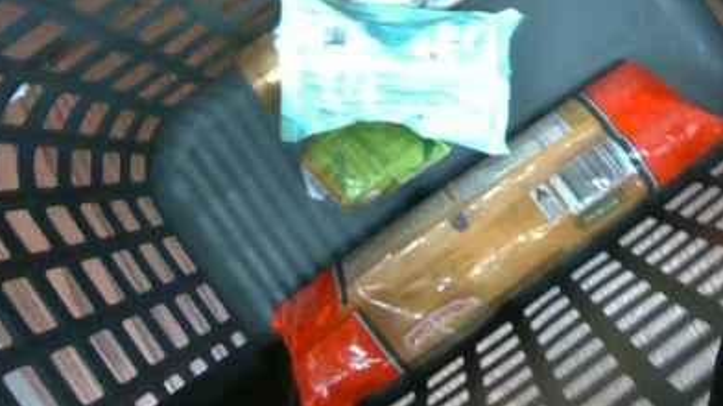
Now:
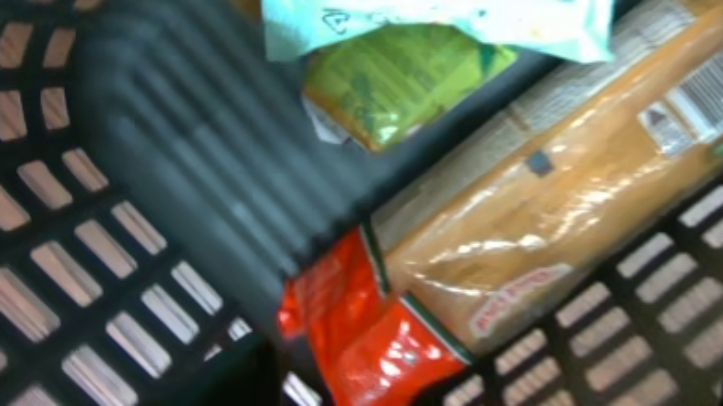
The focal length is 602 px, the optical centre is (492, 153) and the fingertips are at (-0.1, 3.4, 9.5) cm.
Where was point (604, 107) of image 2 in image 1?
[506, 185]
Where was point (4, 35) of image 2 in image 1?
[119, 117]
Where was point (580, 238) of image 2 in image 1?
[486, 279]
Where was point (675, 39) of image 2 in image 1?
[558, 141]
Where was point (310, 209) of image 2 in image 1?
[300, 254]
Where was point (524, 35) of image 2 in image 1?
[448, 133]
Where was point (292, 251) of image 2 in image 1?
[284, 286]
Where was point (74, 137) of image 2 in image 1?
[146, 189]
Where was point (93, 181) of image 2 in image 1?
[153, 220]
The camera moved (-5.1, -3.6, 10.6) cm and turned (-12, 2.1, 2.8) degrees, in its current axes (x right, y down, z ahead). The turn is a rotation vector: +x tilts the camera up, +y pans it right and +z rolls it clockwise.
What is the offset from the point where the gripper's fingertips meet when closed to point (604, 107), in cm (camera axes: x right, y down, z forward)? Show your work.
Match in image 1: (506, 185)
Lens distortion: small
With the camera's turn undone = (506, 185) rotated by (12, -2.1, -2.8) degrees = (482, 58)
Disparity in x = 482 - 604 = -122 px
Pixels from centre = 482 - 492 = -10 px
Depth = (focal length * move right - pixels from centre * move ahead) / disparity = (602 * (-5.1) - (-10) * 10.6) / (-122) = (-3070.2 - (-106)) / (-122) = -2964.2 / (-122) = 24.3 cm
Right of the camera = (x - centre x) * depth / focal length = (604 - 492) * 24.3 / 602 = 4.5 cm
Down from the camera = (y - centre y) * depth / focal length = (107 - 153) * 24.3 / 602 = -1.9 cm
From the fingertips = (right, down, depth) - fingertips = (4.5, -1.9, 24.3) - (-0.1, 3.4, 9.5) = (4.6, -5.3, 14.8) cm
Between the fingers? no
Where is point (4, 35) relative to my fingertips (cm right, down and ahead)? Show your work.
Match in image 1: (119, 117)
Lens distortion: small
With the camera's turn undone = (119, 117) rotated by (12, -2.1, -2.8) degrees = (70, 5)
Disparity in x = 70 - 4 = 66 px
Pixels from centre = 70 - 492 = -422 px
Depth = (focal length * move right - pixels from centre * move ahead) / disparity = (602 * (-5.1) - (-422) * 10.6) / 66 = (-3070.2 - (-4473.2)) / 66 = 1403 / 66 = 21.3 cm
Right of the camera ≈ -17.6 cm
Down from the camera ≈ -4.2 cm
From the fingertips = (right, down, depth) - fingertips = (-17.6, -4.2, 21.3) - (-0.1, 3.4, 9.5) = (-17.5, -7.6, 11.8) cm
Between the fingers? no
